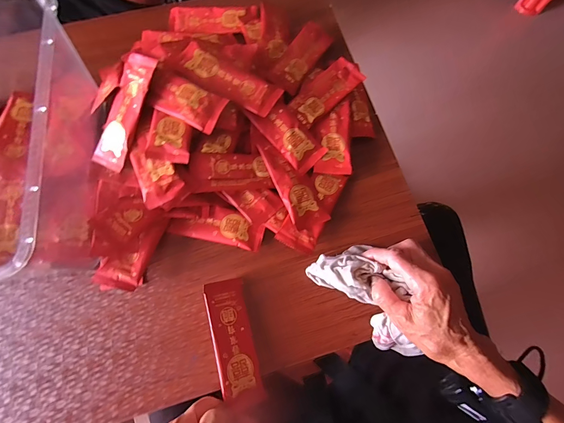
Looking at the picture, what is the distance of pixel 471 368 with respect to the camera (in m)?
0.29

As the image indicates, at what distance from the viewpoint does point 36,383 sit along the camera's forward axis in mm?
351

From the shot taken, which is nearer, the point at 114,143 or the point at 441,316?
the point at 441,316

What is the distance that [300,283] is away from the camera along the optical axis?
0.38m

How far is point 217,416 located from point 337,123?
1.178ft

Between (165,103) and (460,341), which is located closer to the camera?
(460,341)

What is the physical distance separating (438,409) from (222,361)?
0.25 meters

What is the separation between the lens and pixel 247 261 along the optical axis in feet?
1.26

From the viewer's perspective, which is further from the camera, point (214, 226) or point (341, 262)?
point (214, 226)

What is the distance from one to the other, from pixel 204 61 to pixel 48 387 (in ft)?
1.35

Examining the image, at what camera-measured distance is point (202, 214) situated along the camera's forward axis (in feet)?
1.30

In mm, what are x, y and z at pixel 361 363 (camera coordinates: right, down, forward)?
(110, 209, 429)

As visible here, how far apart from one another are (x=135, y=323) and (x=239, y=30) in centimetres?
44.1

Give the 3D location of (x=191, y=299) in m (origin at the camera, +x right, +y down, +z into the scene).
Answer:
(-0.107, 0.104, 0.376)

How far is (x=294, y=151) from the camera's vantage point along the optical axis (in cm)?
39.6

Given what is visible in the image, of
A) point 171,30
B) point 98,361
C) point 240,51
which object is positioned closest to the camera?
point 98,361

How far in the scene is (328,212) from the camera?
39.8 centimetres

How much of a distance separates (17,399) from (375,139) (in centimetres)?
52.6

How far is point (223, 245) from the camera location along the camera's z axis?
0.39 m

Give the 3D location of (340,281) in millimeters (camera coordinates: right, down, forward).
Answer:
(65, 76, 342)

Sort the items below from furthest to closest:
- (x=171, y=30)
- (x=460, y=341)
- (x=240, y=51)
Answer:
(x=171, y=30) → (x=240, y=51) → (x=460, y=341)

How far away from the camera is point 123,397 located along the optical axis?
1.136ft

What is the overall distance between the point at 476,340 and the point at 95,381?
40.2 cm
